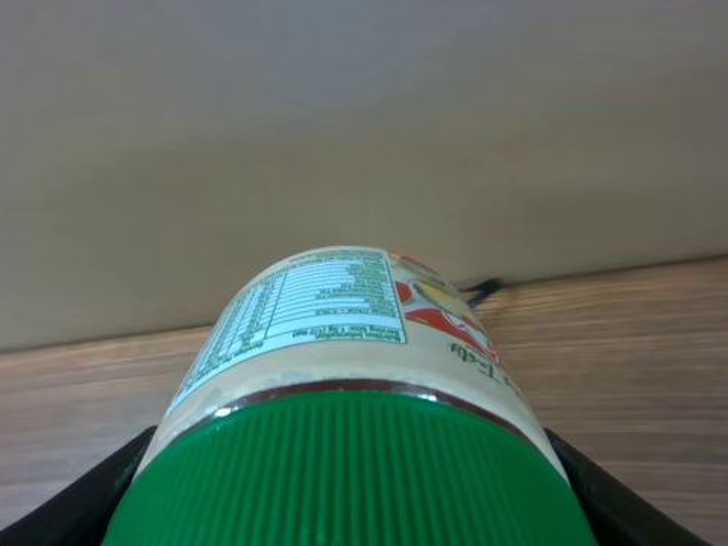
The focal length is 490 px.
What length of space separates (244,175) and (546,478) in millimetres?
192

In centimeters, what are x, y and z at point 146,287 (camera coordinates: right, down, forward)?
(-13.7, 0.9, 30.6)

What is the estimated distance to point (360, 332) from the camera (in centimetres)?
7.7

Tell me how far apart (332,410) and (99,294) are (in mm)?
302

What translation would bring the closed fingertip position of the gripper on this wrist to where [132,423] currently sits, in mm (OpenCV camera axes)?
(-149, 64, 221)

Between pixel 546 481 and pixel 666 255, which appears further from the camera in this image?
pixel 666 255

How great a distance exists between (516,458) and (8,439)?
38.8 centimetres

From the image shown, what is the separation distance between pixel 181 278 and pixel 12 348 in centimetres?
19.1

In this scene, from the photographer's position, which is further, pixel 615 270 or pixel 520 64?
pixel 615 270

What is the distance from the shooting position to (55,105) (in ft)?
0.625

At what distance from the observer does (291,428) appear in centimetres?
6.1

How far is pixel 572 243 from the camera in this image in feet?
0.889

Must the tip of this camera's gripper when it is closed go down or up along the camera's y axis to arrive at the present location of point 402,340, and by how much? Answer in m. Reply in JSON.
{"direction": "up", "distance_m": 0.024}

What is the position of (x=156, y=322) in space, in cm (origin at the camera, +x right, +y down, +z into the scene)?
(-14.7, 3.5, 34.5)

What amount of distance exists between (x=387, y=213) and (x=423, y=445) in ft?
0.638

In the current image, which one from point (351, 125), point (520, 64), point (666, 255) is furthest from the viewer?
point (666, 255)

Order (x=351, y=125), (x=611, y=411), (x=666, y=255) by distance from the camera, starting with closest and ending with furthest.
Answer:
1. (x=351, y=125)
2. (x=611, y=411)
3. (x=666, y=255)

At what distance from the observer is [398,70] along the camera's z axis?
0.589ft

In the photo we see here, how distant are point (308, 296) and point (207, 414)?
0.091ft

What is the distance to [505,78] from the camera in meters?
0.182

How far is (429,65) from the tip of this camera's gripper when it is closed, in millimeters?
140

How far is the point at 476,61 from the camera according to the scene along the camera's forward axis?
6.93 inches

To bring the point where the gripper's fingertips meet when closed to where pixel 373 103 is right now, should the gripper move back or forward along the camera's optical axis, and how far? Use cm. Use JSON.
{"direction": "forward", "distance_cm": 9.7}

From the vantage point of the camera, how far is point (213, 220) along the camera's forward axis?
0.252 m

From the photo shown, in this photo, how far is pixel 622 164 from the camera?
0.221 meters

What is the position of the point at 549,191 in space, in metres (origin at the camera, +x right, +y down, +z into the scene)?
(0.089, -0.039, 0.236)

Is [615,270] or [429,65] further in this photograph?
[615,270]
